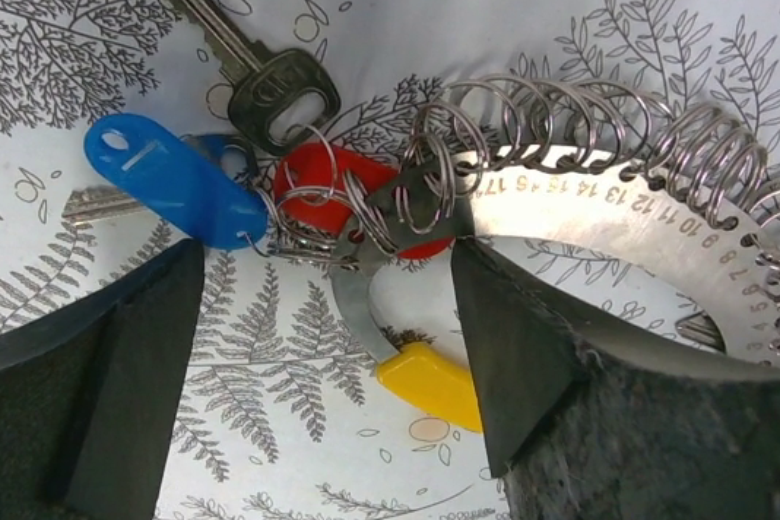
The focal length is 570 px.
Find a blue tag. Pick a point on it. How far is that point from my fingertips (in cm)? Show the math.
Where the fingertips would meet: at (329, 252), depth ≈ 14.9 cm
Blue tag: at (130, 151), depth ≈ 13.1 cm
Forward = object depth - fingertip depth = 13.1 - 14.9 = -1.8 cm
Right of the fingertips ≈ -4.5 cm
Down from the fingertips ≈ -2.5 cm
Total distance = √(forward² + right² + down²) = √((-1.8)² + (-4.5)² + (-2.5)²) = 5.5 cm
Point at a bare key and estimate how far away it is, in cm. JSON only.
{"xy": [270, 79], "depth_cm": 13.1}
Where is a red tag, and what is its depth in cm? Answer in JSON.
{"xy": [308, 162], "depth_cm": 14.0}
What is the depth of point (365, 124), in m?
0.137
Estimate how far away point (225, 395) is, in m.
0.174
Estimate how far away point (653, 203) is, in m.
0.143
